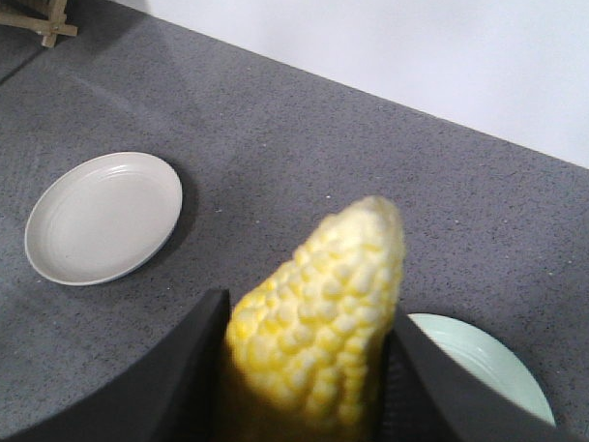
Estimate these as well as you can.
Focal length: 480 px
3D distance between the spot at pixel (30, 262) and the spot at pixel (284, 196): 12.9 inches
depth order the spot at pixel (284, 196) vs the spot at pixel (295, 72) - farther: the spot at pixel (295, 72)
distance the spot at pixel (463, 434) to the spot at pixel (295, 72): 28.0 inches
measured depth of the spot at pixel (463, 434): 2.5 inches
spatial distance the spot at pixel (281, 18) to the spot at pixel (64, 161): 14.8 inches
